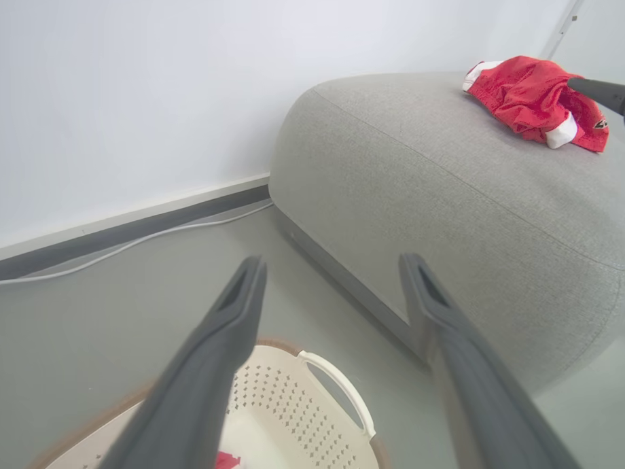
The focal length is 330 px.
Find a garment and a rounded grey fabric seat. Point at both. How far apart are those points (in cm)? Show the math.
Garment: at (551, 114), depth ≈ 44.2 cm
Rounded grey fabric seat: at (406, 175), depth ≈ 43.2 cm
Gap in the image plane ≈ 21.8 cm
Depth gap = 44.2 − 43.2 = 1.0 cm
Distance = √(gap in the image plane² + depth gap²) = √(21.8² + 1.0²) = 21.8 cm
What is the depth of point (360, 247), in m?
0.507
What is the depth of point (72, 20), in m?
0.385
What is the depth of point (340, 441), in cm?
35.8
